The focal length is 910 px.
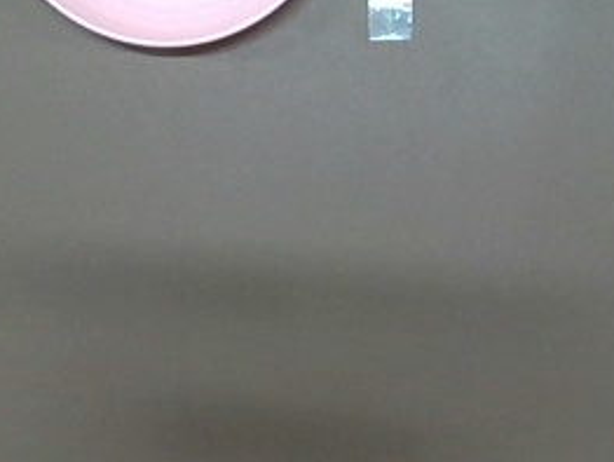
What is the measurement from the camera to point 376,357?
54.3 cm

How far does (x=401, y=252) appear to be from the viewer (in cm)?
53.5

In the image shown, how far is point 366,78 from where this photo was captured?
0.523 m

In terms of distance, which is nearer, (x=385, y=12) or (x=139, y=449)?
(x=385, y=12)

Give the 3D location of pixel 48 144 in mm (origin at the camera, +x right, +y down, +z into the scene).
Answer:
(-152, -50, 533)

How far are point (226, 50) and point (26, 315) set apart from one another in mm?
199

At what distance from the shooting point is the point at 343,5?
51.8cm

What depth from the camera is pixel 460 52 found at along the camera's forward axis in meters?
0.520

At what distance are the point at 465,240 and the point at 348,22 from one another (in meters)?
0.141

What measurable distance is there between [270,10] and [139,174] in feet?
0.398

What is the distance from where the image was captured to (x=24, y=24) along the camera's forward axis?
0.525 meters

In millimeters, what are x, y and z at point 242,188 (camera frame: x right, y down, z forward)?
(-38, -24, 533)

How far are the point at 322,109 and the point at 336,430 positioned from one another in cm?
19.3

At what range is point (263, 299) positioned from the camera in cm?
54.1

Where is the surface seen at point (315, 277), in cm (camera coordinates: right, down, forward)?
(0.5, 2.8, 53.8)

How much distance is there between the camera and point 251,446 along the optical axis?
21.77 inches

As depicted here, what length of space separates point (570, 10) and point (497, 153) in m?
0.086

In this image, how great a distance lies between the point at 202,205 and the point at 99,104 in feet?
0.271

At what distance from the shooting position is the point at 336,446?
55.1 centimetres
